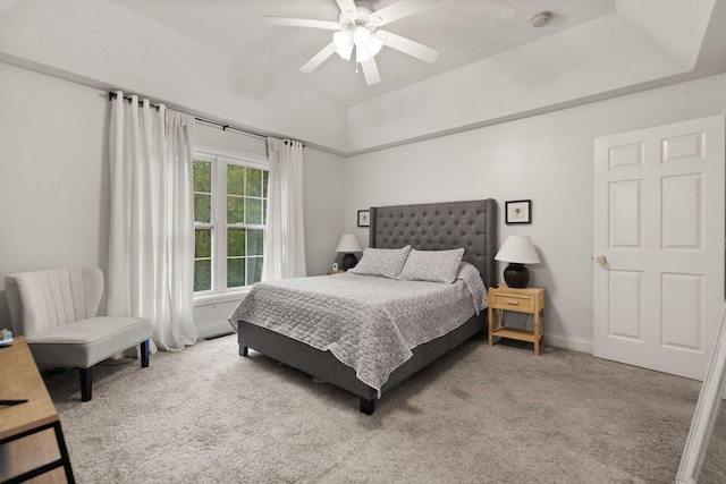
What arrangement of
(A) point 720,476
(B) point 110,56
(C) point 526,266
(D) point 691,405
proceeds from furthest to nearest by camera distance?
(C) point 526,266
(B) point 110,56
(D) point 691,405
(A) point 720,476

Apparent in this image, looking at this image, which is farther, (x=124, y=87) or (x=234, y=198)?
(x=234, y=198)

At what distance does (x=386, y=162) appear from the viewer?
187 inches

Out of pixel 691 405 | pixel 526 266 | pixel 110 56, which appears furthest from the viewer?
pixel 526 266

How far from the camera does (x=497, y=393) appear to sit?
2359 millimetres

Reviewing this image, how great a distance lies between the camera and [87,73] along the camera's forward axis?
272cm

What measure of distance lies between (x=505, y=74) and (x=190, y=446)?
4.17 metres

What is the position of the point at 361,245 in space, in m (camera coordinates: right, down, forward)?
(-0.03, 0.05, 5.00)

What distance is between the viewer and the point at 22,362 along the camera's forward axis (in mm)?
1802

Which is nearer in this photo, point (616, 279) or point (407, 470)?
point (407, 470)

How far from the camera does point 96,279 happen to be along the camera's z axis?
109 inches

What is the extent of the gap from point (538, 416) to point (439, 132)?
10.4 feet

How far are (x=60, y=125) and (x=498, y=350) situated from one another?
14.5 ft

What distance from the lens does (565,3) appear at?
2703 mm

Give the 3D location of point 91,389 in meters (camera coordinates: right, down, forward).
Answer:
(-1.86, 1.01, 2.24)

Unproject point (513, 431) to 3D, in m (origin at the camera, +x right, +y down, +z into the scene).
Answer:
(0.87, 1.10, 1.90)

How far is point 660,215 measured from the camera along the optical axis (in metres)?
2.71

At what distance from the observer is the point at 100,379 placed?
8.41 ft

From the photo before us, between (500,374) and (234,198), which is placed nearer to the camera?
(500,374)

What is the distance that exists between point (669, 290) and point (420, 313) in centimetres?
208

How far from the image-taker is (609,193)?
2945 millimetres

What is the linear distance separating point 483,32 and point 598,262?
94.3 inches

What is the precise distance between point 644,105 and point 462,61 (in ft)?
5.85
